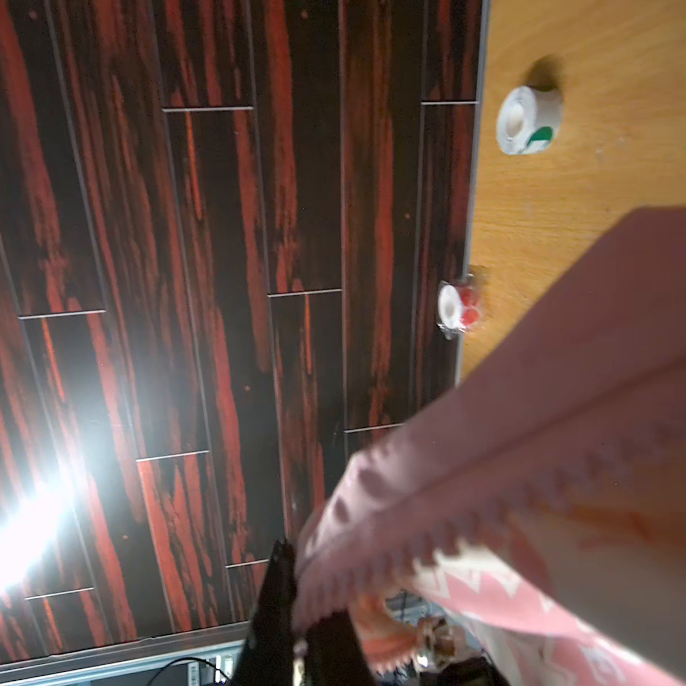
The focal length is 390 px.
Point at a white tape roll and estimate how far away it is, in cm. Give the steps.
Position in the image: (527, 125)
Edges: (498, 118), (559, 124)
Span in pixels = √((559 − 498)² + (124 − 118)²) = 61 px
True span ≈ 5.5 cm
Depth = focal length × true span / span in pixels = 390 × 5.5 / 61 = 35.2 cm
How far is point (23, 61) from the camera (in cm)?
44.3
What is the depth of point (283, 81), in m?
0.487
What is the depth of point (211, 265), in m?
0.538
